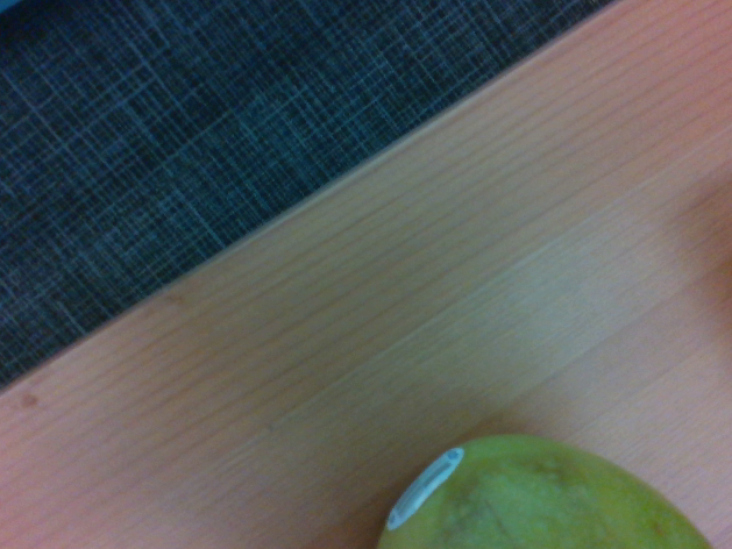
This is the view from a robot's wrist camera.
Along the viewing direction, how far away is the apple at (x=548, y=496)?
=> 4.7 in
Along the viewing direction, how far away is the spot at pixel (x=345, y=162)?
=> 22.3 in
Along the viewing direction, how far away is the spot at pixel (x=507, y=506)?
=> 4.7 in
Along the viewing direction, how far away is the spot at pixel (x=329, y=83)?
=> 21.9 in
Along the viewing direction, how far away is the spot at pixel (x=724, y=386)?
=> 6.7 in
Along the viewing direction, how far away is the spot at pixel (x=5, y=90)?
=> 20.8 in
